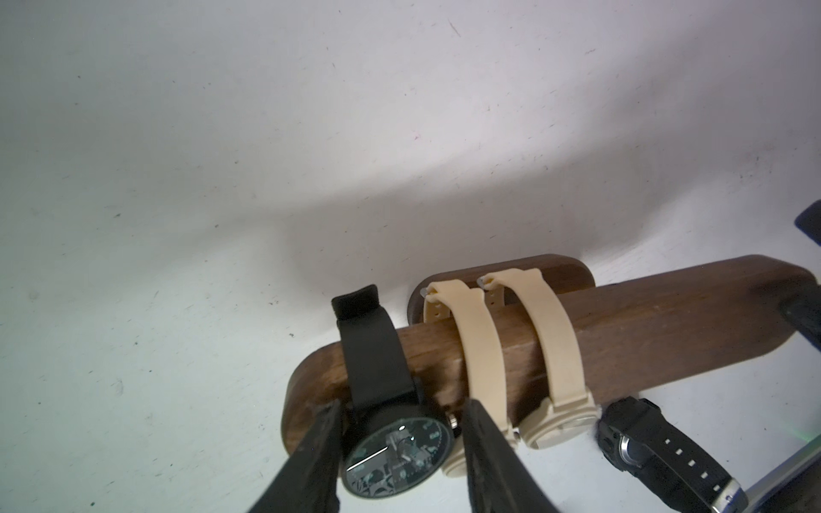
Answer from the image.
1. Which lateral direction should the end effector move to get clear of the stand located at (621, 337)?
1) left 2) right
1) left
2. If the black watch located at (395, 453) stays put, which way does the stand located at (621, 337) go to reach it, right or left?
1) right 2) left
2) left
3. Should the gripper move up or down in the image if it needs to get away from the black watch located at (395, 453)?
1) up 2) down
1) up
4. Up or down in the image: which way must the stand located at (621, 337) move to reach the black watch located at (395, 453)?
1) down 2) up
1) down
